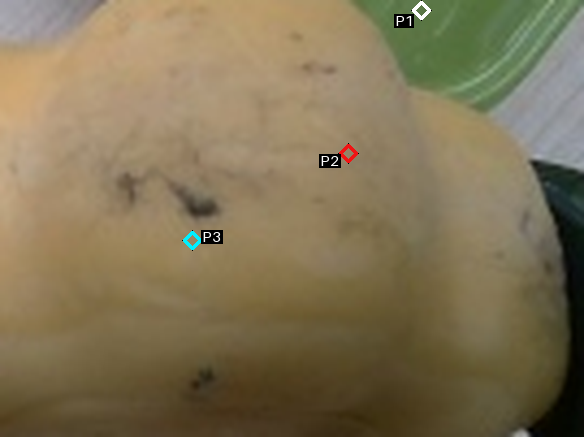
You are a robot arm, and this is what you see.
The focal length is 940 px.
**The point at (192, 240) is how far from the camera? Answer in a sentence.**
The distance from the camera to the point at (192, 240) is 0.062 m.

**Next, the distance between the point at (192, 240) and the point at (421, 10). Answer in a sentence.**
The point at (192, 240) and the point at (421, 10) sit about 0.109 m from each other.

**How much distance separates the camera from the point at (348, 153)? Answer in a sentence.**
The point at (348, 153) lies at roughly 0.065 m from the camera.

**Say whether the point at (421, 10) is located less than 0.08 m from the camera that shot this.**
no

